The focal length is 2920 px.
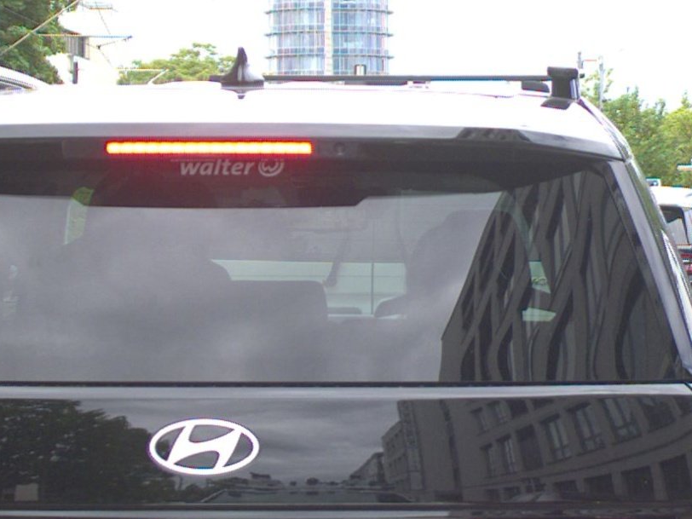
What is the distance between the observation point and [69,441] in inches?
172

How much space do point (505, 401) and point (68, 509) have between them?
0.67 metres

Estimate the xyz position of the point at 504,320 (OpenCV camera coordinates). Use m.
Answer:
(0.26, 0.10, 4.77)

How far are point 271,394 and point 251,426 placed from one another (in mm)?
113

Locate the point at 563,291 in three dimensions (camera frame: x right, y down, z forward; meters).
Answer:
(0.32, 0.05, 4.34)

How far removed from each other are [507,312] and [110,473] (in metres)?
0.64

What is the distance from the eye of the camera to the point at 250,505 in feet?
14.3

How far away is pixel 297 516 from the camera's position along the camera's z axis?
431 centimetres

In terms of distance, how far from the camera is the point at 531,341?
468 centimetres

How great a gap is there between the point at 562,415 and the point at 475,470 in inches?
6.3

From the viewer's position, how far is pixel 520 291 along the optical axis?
4304 mm

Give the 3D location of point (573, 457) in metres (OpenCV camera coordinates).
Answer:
(0.34, 0.29, 4.36)

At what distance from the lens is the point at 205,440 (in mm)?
4307

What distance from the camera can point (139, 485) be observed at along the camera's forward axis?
433 centimetres

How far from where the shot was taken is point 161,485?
4347 mm

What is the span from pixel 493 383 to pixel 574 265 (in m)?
0.32

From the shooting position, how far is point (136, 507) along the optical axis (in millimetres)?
4372

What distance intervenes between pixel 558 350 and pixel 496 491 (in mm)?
308
